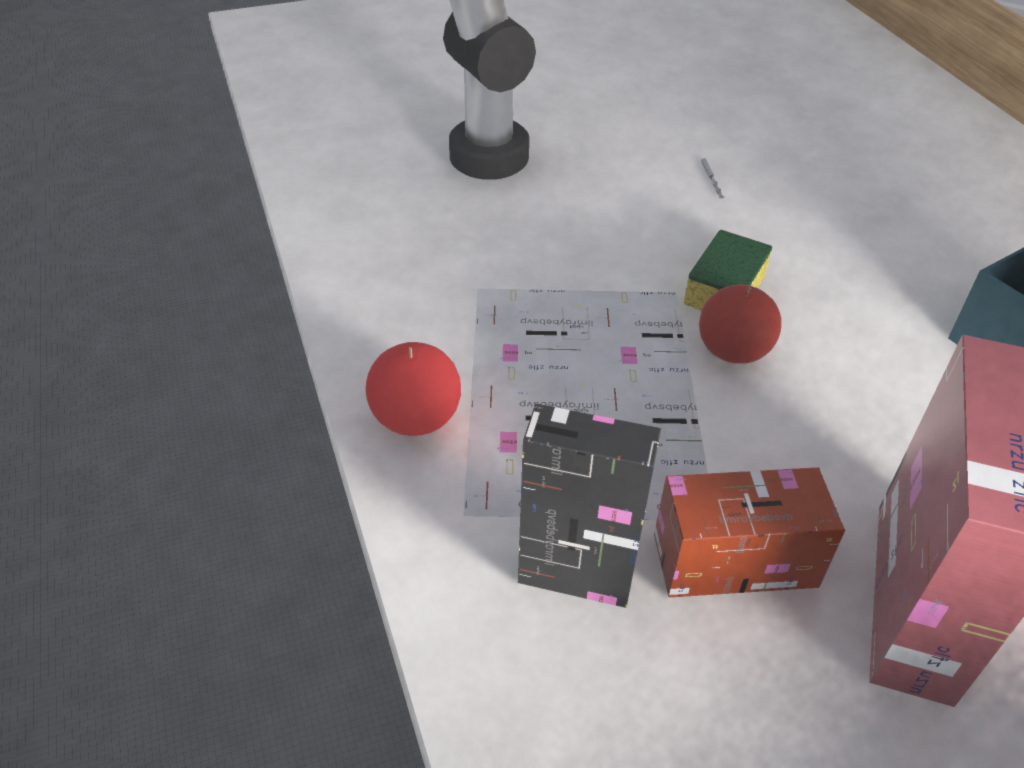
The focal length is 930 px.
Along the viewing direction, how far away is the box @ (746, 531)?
I'd estimate 673 mm.

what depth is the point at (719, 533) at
Close to 672 mm.

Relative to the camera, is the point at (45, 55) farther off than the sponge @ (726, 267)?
yep

